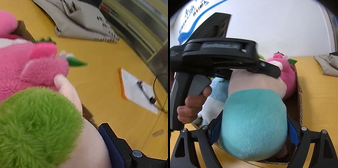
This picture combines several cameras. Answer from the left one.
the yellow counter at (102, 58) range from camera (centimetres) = 43.9
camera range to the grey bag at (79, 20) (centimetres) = 44.0
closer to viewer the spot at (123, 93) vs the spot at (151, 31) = spot at (123, 93)
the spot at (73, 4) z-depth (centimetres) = 44.3
